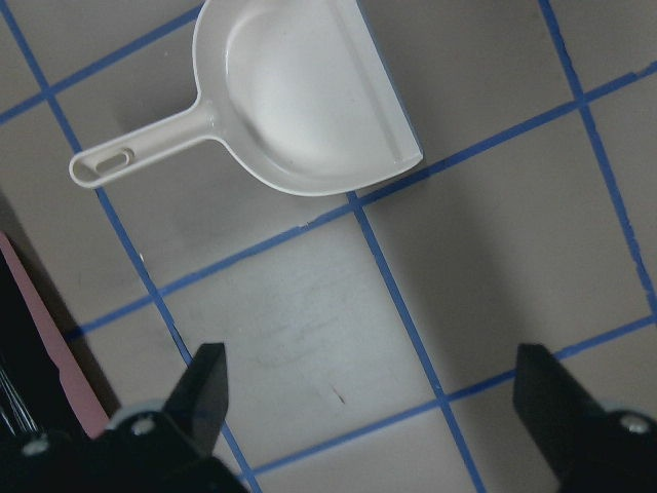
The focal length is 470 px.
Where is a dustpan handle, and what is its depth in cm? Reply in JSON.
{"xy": [117, 158], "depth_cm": 49.9}
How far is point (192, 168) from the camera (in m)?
0.49
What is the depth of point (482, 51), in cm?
46.7
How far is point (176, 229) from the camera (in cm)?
50.1
